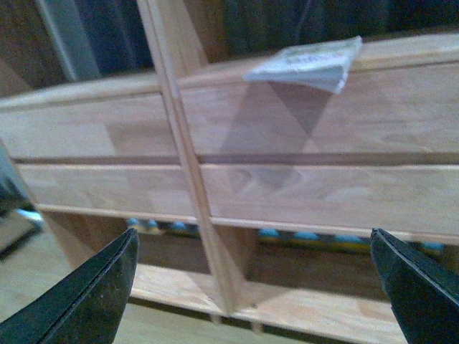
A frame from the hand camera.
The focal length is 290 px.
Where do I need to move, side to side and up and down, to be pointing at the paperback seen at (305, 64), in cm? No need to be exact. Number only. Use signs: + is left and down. [-10, -1]
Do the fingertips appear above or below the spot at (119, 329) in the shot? above
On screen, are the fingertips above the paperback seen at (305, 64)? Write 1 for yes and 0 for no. 0
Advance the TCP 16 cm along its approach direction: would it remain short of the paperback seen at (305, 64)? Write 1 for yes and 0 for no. 1
